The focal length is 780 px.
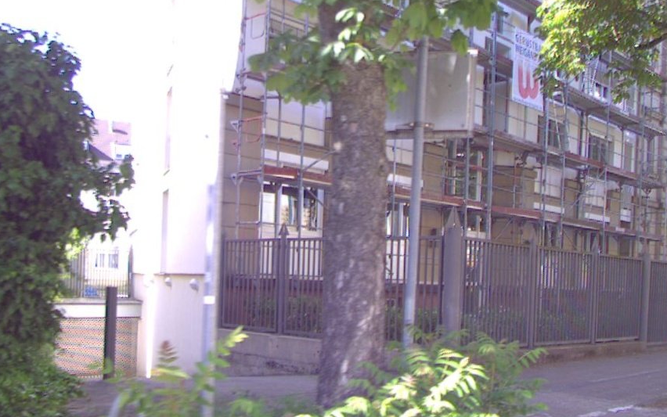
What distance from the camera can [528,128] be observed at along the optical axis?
24.6m

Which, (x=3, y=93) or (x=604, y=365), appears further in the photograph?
(x=604, y=365)

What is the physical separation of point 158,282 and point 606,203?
1683 cm

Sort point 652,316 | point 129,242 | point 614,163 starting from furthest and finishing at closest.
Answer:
point 129,242, point 614,163, point 652,316

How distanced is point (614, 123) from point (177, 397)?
25.4 metres

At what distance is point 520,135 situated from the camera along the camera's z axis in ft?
74.8

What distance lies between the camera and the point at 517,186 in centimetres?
2481

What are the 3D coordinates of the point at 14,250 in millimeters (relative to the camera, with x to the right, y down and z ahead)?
(-2508, 315, 5965)

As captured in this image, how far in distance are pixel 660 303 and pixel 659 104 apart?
707 inches

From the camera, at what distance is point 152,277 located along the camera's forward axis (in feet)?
86.6

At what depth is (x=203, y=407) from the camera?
7.65 meters

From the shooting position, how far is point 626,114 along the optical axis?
29182 mm

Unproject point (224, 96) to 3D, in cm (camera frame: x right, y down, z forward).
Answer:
(-52, -50, 371)

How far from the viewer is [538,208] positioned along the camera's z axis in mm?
23489

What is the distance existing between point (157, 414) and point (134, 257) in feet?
78.3

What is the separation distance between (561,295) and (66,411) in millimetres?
10149

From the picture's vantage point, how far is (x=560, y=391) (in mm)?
10295

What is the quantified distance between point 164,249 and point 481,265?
387 inches

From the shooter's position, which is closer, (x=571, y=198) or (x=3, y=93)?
(x=3, y=93)

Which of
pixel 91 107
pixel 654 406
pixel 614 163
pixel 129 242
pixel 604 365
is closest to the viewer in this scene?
pixel 91 107

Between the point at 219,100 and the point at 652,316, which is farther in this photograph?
the point at 652,316

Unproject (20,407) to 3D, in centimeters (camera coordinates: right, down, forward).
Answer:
(-272, 166, 648)

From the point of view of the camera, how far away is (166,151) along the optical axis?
2408 cm
